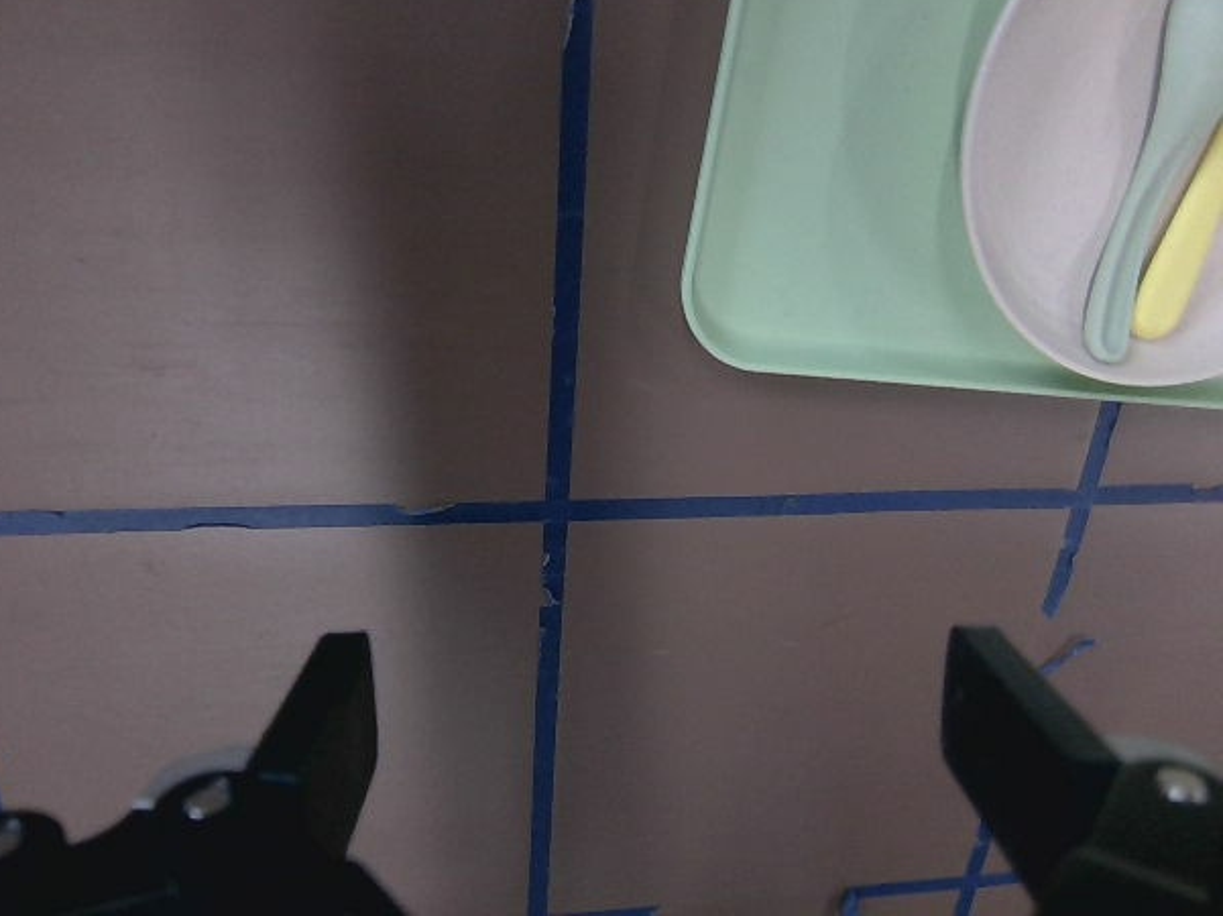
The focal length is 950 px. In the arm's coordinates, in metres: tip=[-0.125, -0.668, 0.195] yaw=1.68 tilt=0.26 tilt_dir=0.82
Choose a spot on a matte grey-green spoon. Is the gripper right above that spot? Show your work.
Matte grey-green spoon: pixel (1189, 100)
Where the gripper would land: (531, 308)
Offset right in the image ≈ 0.250 m
Offset up in the image ≈ 0.065 m
Image right, in the arm's axes = (cos(yaw), sin(yaw)) = (cos(1.68), sin(1.68)) = (-0.109, 0.994)
Image up, in the arm's axes = (-sin(yaw), cos(yaw)) = (-0.994, -0.109)
Move = offset right × image right + offset up × image up = 0.250 × (-0.109, 0.994) + 0.065 × (-0.994, -0.109) = (-0.092, 0.241) m
Goal = tip + move = (-0.125, -0.668) + (-0.092, 0.241) = (-0.217, -0.427) m
Length of the move = √((-0.092)² + 0.241²) = 0.258 m
Lined up (within 0.02 m)? 0.258 ≥ 0.02, so no
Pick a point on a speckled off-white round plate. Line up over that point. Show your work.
Speckled off-white round plate: pixel (1063, 96)
Where the gripper would land: (531, 308)
Offset right in the image ≈ 0.200 m
Offset up in the image ≈ 0.068 m
Image right, in the arm's axes = (cos(yaw), sin(yaw)) = (cos(1.68), sin(1.68)) = (-0.109, 0.994)
Image up, in the arm's axes = (-sin(yaw), cos(yaw)) = (-0.994, -0.109)
Move = offset right × image right + offset up × image up = 0.200 × (-0.109, 0.994) + 0.068 × (-0.994, -0.109) = (-0.089, 0.191) m
Goal = tip + move = (-0.125, -0.668) + (-0.089, 0.191) = (-0.214, -0.477) m
Length of the move = √((-0.089)² + 0.191²) = 0.211 m
Lined up before the move (within 0.02 m)? 0.211 ≥ 0.02, so no
